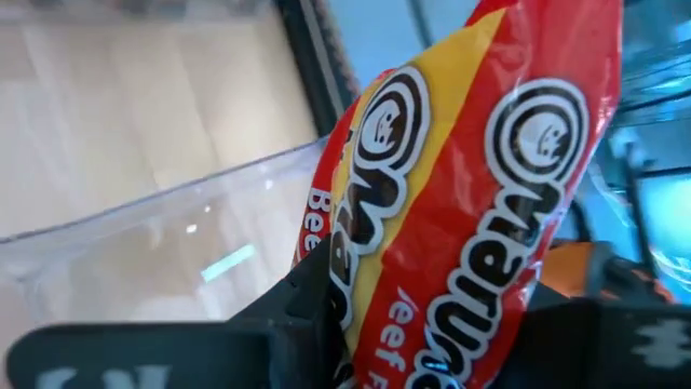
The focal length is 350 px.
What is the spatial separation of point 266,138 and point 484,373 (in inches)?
11.03

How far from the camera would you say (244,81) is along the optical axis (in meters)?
0.31

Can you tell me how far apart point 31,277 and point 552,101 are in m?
0.29

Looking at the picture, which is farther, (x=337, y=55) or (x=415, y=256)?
(x=337, y=55)

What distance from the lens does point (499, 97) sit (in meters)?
0.05

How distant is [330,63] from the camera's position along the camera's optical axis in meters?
0.35

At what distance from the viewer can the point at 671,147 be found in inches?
70.28

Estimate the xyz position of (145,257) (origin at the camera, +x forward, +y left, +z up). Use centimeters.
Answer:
(25.4, 14.6, -4.5)

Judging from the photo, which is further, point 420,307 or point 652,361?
point 420,307

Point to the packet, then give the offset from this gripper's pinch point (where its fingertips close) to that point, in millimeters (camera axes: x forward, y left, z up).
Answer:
(475, 162), offset (-54, -10, 24)

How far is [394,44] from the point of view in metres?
0.41

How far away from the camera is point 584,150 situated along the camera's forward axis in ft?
0.17

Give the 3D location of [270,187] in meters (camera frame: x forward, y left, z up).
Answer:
(0.311, 0.066, 0.007)

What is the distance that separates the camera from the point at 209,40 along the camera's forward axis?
0.978 ft

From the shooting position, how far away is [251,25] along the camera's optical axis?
319 mm

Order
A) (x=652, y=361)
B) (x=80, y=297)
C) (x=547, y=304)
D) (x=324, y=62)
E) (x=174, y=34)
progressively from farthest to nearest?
(x=324, y=62), (x=174, y=34), (x=80, y=297), (x=547, y=304), (x=652, y=361)

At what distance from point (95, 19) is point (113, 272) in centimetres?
18.4

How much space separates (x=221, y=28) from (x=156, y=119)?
10.1 centimetres
